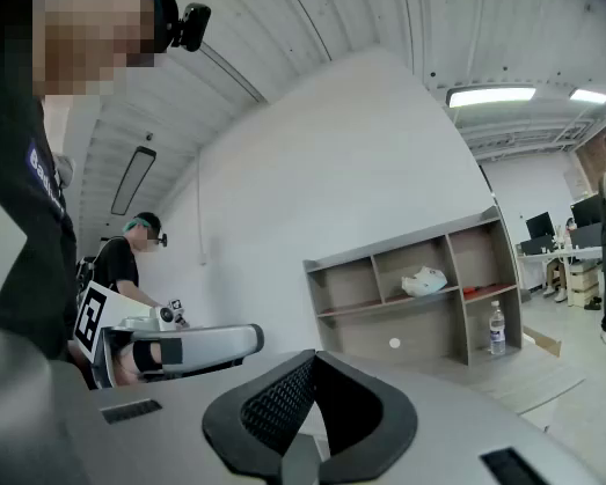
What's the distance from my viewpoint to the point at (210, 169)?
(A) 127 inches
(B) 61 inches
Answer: B
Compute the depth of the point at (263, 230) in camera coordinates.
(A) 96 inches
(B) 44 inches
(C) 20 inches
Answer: B
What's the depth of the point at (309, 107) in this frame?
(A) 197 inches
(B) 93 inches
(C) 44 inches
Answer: C
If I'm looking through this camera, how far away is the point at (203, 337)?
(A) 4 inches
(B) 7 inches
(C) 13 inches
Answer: A
